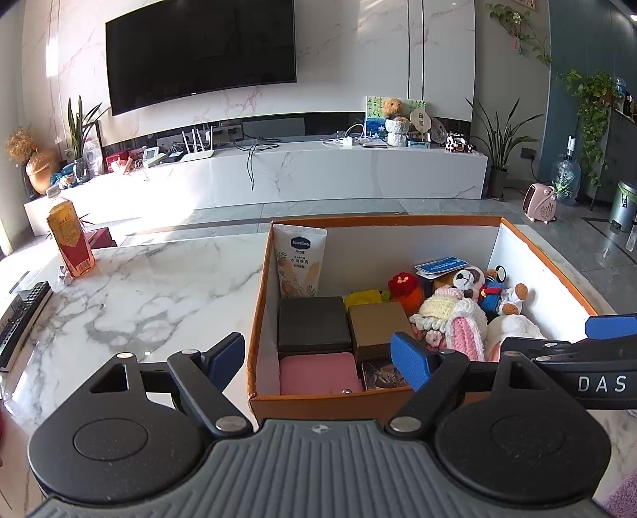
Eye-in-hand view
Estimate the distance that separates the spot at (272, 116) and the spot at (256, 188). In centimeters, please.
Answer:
approx. 48.8 centimeters
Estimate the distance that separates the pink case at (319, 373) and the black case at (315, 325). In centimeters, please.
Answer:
approx. 5.3 centimeters
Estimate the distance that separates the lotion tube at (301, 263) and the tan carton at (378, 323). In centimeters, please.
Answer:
approx. 10.5 centimeters
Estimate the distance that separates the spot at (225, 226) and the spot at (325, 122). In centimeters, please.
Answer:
approx. 90.3 centimeters
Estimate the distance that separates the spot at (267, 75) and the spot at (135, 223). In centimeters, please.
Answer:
approx. 118.6 centimeters
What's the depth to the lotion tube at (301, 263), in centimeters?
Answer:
approx. 32.3 centimeters
